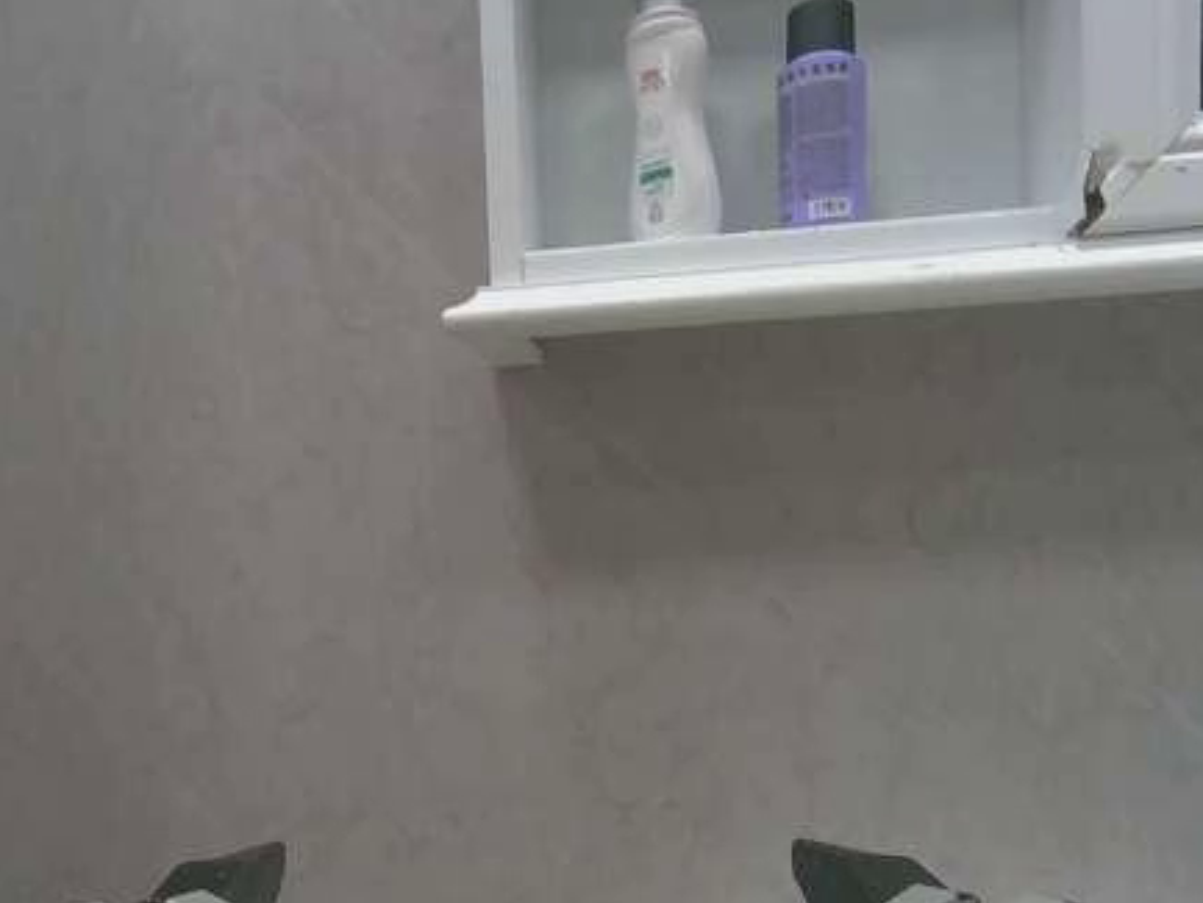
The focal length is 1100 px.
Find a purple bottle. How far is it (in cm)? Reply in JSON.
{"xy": [823, 90], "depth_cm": 55.0}
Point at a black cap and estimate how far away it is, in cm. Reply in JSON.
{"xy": [823, 26], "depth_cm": 55.2}
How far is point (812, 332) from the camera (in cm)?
63.0
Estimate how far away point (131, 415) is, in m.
0.72
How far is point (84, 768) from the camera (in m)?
0.75
